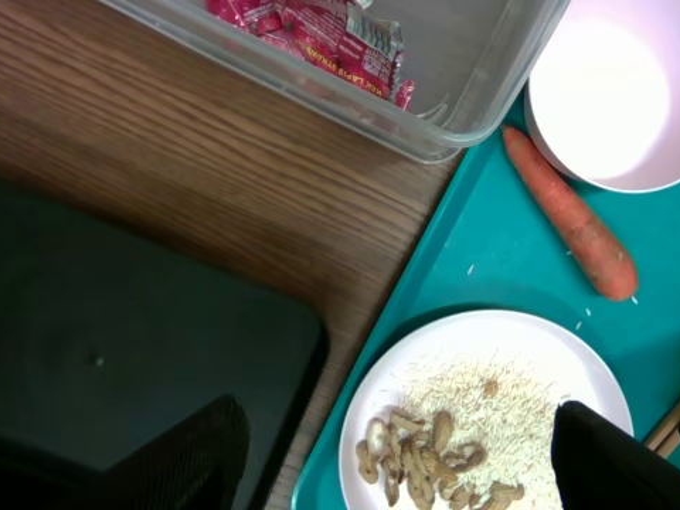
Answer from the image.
range to the carrot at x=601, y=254:
27.8 centimetres.
the carrot horizontal side vs hand:
Right.
